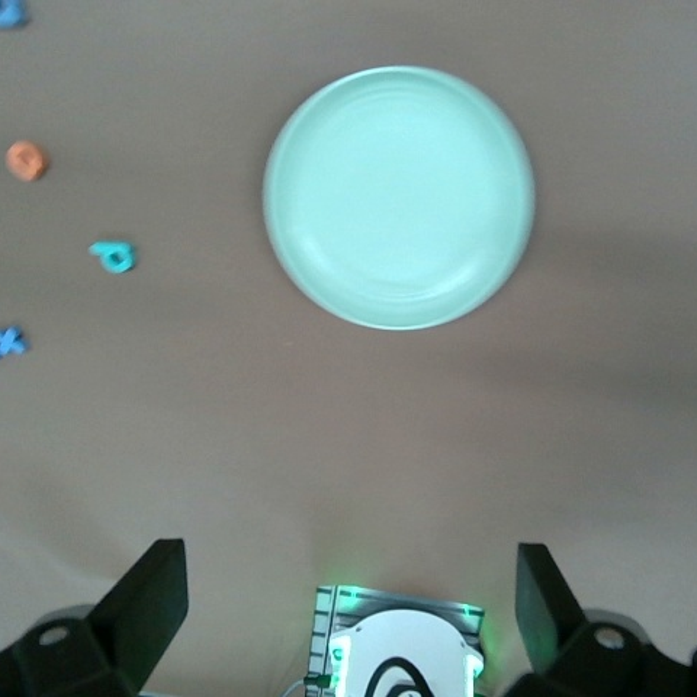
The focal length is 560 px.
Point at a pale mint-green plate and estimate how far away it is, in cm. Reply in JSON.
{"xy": [398, 174], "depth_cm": 43.4}
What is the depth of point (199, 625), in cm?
69.6
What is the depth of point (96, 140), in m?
0.442
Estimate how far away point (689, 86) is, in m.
0.400
